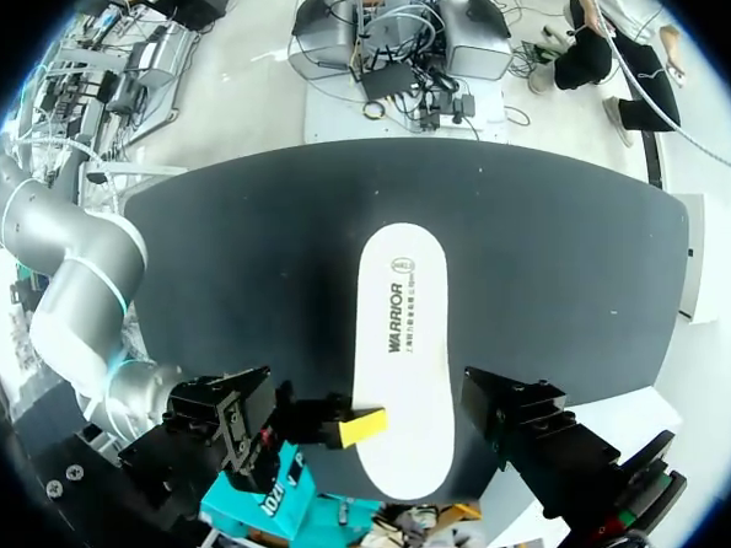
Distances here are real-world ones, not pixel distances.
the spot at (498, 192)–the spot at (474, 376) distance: 24.6 cm
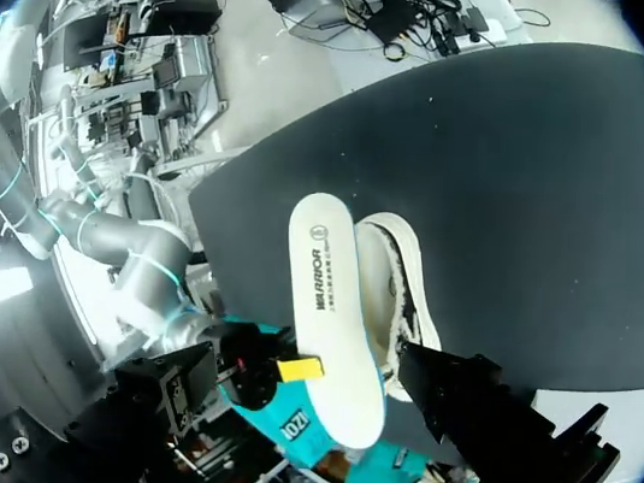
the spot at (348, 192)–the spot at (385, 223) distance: 7.4 cm
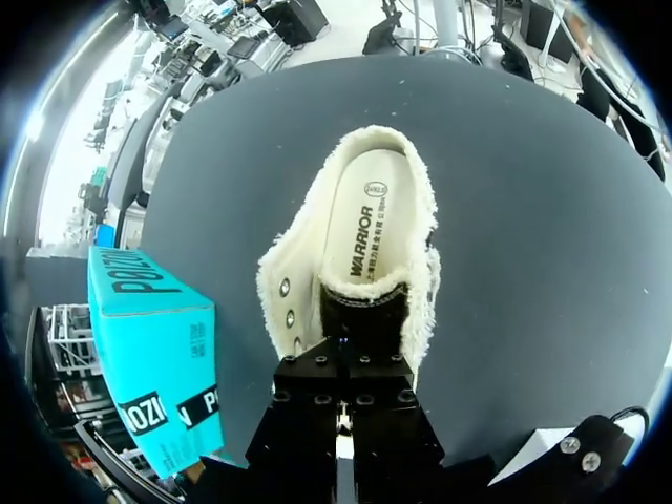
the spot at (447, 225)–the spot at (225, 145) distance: 31.6 cm
